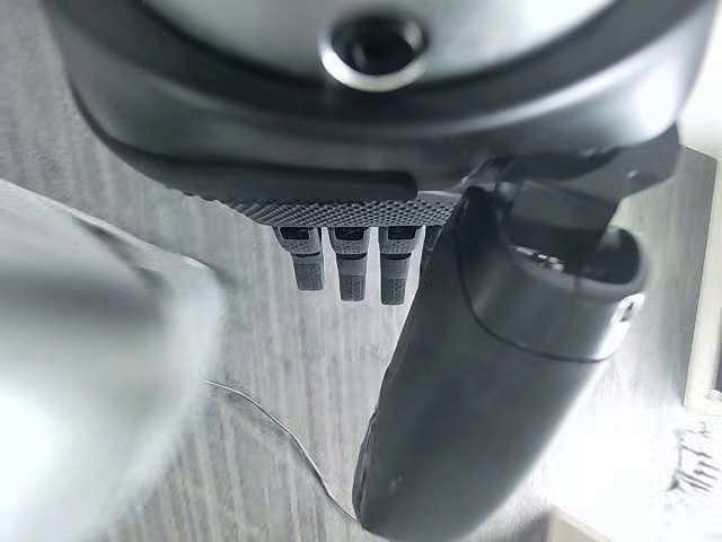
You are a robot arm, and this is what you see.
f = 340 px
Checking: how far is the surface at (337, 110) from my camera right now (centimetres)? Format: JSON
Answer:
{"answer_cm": 6.0}
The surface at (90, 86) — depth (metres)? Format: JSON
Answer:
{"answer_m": 0.060}
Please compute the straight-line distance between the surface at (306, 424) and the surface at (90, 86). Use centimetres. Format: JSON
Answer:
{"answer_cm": 73.8}
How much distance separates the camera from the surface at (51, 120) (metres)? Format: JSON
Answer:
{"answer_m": 0.460}
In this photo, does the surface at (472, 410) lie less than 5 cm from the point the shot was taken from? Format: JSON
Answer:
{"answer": false}
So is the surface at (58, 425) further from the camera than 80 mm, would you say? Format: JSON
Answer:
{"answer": true}
